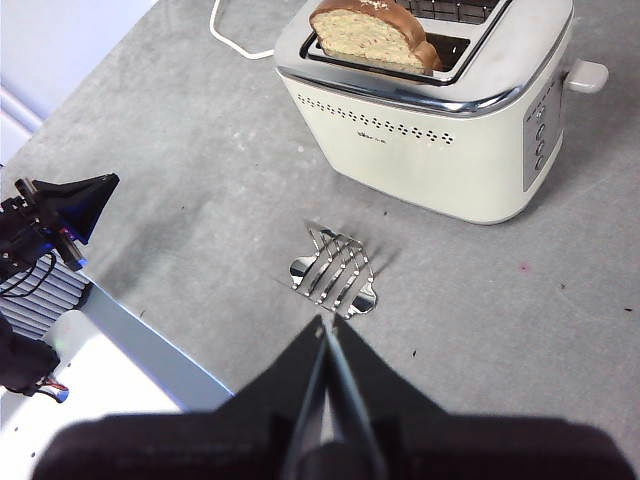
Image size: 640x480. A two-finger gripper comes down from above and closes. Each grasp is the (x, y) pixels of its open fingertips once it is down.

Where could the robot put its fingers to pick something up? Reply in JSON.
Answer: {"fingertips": [[322, 251], [336, 228]]}

